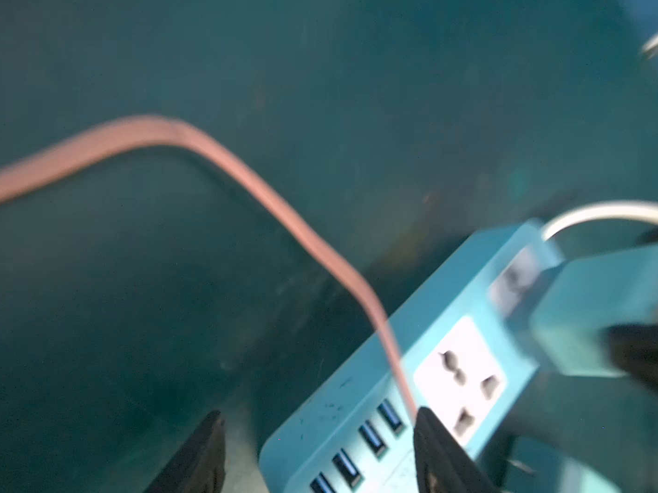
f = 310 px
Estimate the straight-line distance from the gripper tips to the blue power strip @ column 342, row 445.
I estimate 19 millimeters.
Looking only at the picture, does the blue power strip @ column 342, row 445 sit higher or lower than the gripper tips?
The blue power strip @ column 342, row 445 is lower in the picture.
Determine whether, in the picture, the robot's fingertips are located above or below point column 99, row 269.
In the picture, the robot's fingertips are below point column 99, row 269.
